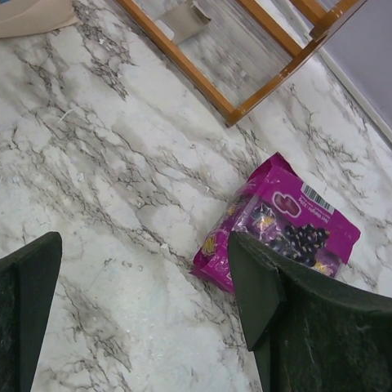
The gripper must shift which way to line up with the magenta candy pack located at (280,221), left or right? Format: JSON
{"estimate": "right"}
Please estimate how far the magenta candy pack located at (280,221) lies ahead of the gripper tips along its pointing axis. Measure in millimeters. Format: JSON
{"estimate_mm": 113}
